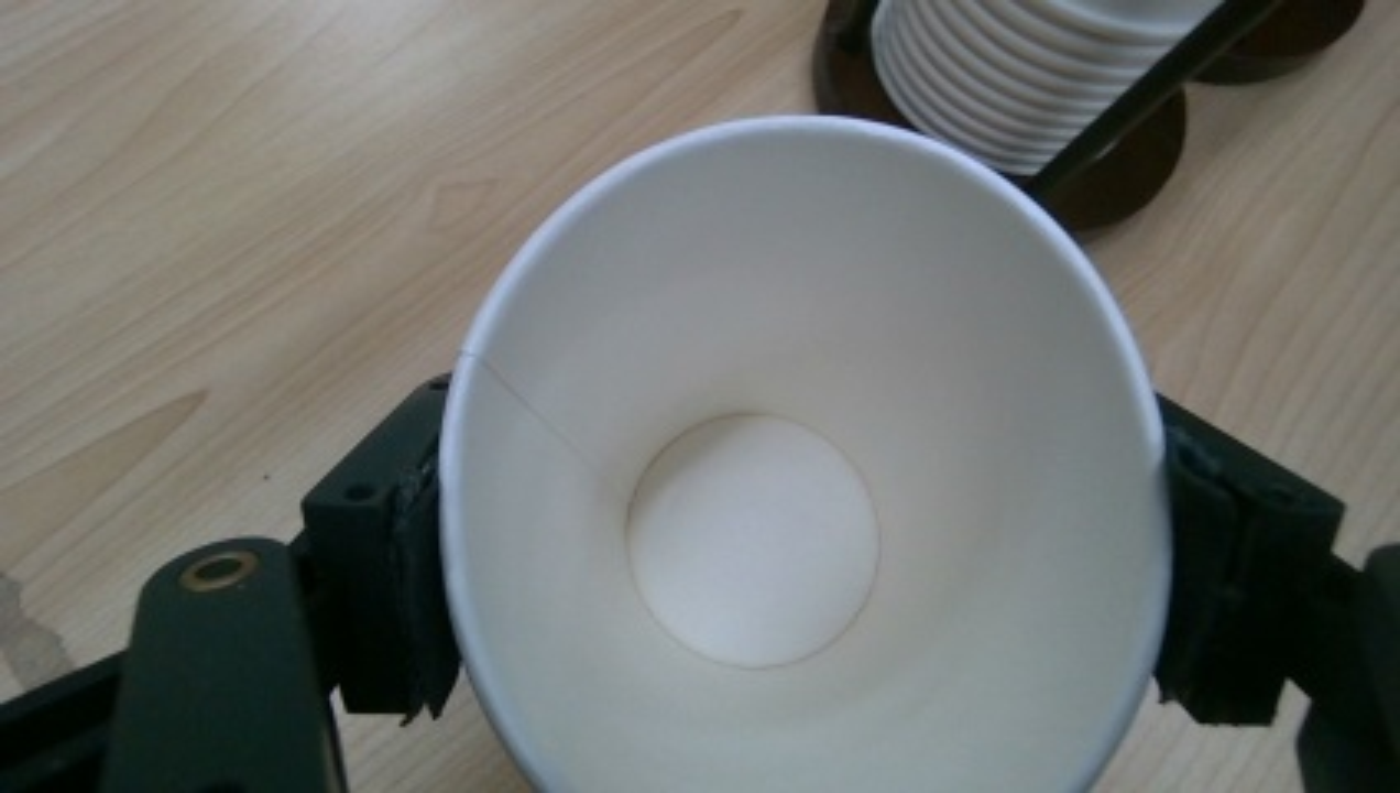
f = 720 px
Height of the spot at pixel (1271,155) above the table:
0 mm
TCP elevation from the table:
55 mm
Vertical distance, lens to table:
164 mm
